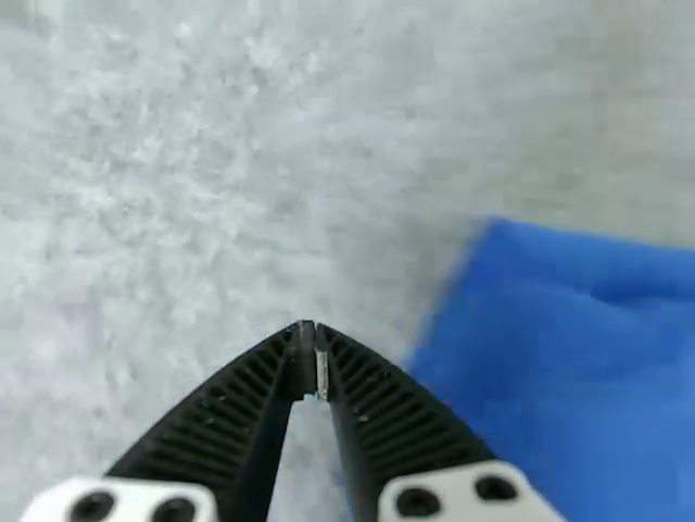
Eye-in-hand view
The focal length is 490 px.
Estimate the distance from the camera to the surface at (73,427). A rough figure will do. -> About 15 cm from the camera.
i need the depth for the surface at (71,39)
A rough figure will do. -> The surface at (71,39) sits about 13 cm away.
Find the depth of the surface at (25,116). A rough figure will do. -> Maybe 13 cm.
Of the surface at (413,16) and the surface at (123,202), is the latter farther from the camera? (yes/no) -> yes
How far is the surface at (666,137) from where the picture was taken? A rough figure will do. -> 13 cm, roughly.
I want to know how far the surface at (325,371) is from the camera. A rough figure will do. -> About 11 cm from the camera.
